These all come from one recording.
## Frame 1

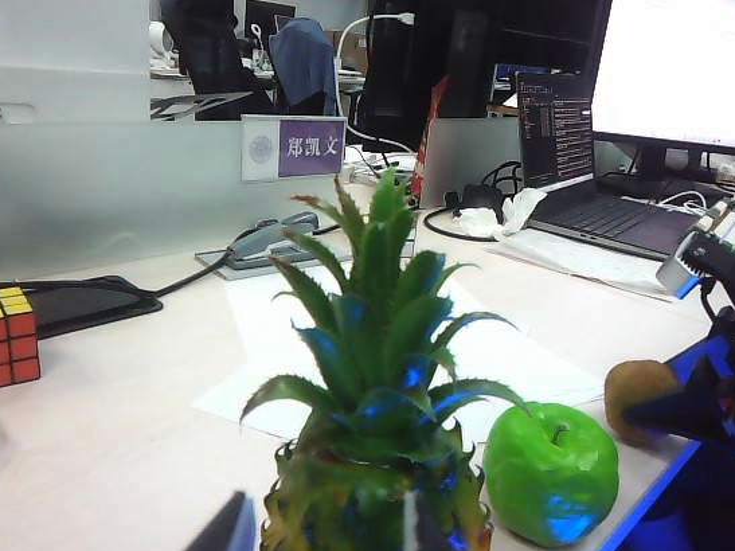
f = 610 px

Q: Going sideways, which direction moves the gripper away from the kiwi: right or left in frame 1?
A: left
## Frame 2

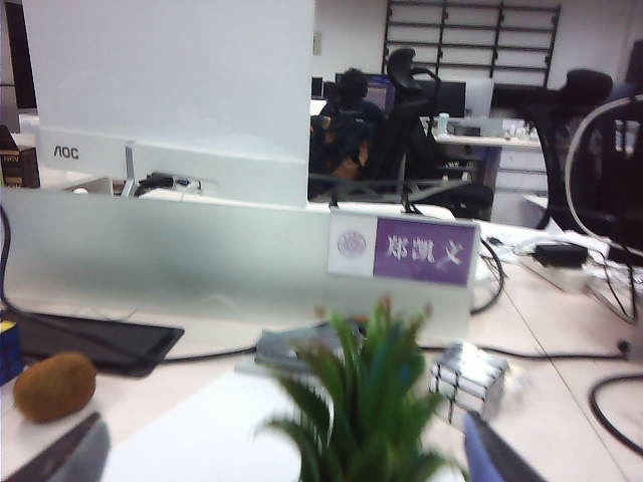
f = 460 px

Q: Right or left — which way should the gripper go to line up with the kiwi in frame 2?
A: left
